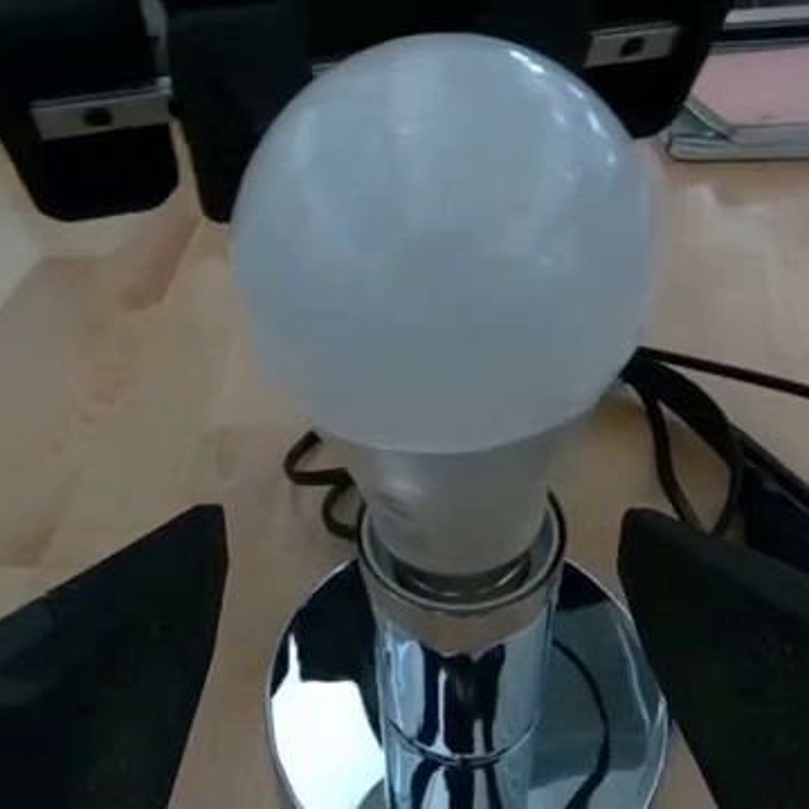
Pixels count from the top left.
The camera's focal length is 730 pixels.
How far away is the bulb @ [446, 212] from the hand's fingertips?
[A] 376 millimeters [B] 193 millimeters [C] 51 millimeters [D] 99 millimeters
C

